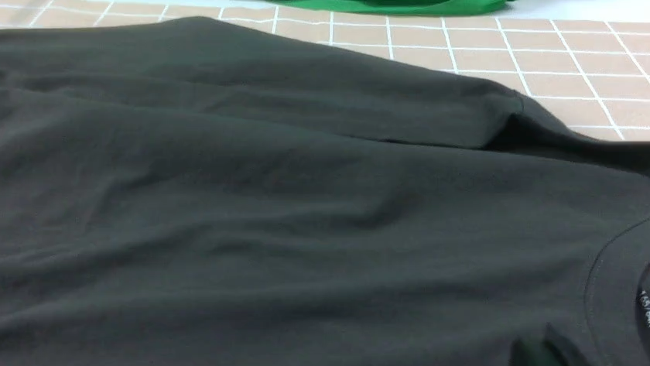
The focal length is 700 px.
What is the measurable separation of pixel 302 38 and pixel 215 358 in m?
0.324

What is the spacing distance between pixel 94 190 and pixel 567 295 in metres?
0.252

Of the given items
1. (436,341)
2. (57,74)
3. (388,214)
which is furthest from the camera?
(57,74)

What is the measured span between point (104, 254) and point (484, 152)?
8.76 inches

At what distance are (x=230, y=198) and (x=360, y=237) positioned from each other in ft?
0.252

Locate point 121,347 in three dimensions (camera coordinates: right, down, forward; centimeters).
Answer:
(-8.7, 7.0, 30.2)

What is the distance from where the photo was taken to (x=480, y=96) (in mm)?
460

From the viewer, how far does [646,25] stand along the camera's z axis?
22.64 inches

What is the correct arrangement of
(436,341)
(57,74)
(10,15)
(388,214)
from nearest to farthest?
(436,341)
(388,214)
(57,74)
(10,15)

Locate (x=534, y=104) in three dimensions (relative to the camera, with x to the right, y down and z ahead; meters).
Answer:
(0.139, -0.052, 0.465)

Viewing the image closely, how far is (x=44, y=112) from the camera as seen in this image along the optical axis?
1.414 feet

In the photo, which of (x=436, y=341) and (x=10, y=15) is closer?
(x=436, y=341)

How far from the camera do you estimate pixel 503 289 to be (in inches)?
12.87

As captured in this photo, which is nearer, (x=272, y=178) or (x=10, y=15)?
(x=272, y=178)

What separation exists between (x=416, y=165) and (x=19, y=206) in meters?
0.217

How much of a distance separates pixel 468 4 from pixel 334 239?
321mm

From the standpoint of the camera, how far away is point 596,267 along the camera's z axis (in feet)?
1.102

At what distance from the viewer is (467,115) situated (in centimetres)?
44.9

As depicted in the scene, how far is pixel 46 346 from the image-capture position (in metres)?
0.303

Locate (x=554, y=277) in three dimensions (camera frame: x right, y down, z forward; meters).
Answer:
(0.110, 0.045, 0.332)

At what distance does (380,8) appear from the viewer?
60.8 cm

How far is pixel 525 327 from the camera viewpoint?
0.306 meters
